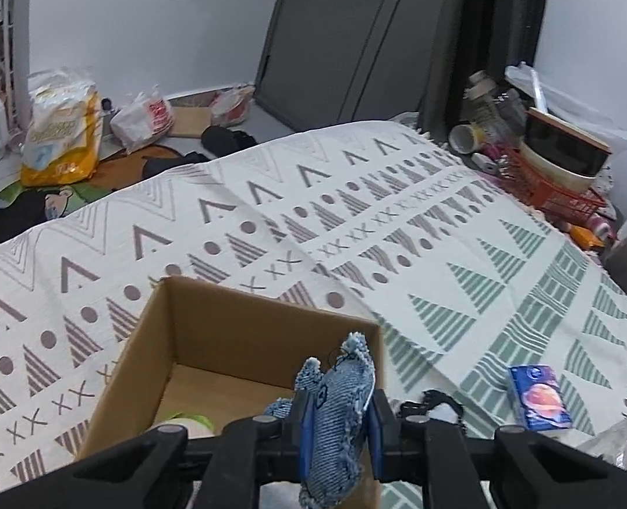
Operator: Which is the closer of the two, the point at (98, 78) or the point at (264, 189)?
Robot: The point at (264, 189)
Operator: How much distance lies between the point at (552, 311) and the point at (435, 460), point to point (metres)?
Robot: Roughly 0.478 m
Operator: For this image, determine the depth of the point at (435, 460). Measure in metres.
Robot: Roughly 0.078 m
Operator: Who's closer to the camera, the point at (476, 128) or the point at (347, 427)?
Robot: The point at (347, 427)
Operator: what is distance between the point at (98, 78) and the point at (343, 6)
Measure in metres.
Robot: Roughly 0.812 m
